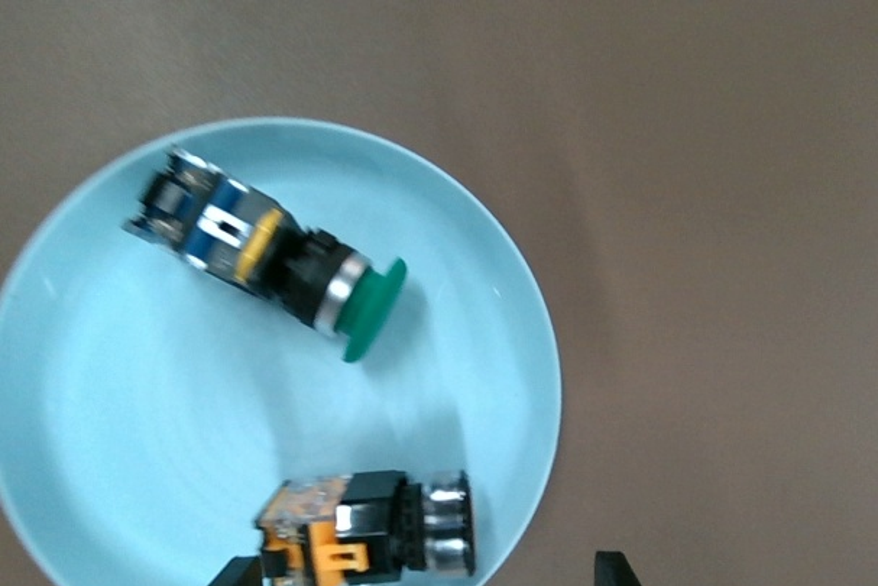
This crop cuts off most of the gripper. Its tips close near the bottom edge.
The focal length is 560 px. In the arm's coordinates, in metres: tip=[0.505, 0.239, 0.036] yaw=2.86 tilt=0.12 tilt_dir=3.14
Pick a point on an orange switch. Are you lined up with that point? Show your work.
Orange switch: pixel (365, 534)
Where the gripper would land: (430, 550)
Error right in the image ≈ -0.020 m
Error up in the image ≈ 0.008 m
Image right, in the arm's axes = (cos(yaw), sin(yaw)) = (cos(2.86), sin(2.86)) = (-0.961, 0.278)
Image up, in the arm's axes = (-sin(yaw), cos(yaw)) = (-0.278, -0.961)
Move = error right × image right + error up × image up = -0.020 × (-0.961, 0.278) + 0.008 × (-0.278, -0.961) = (0.017, -0.013) m
Target = tip + move = (0.505, 0.239) + (0.017, -0.013) = (0.522, 0.226) m
Distance to move = √(0.017² + (-0.013)²) = 0.021 m
Lined up (within 0.02 m)? 0.021 ≥ 0.02, so no
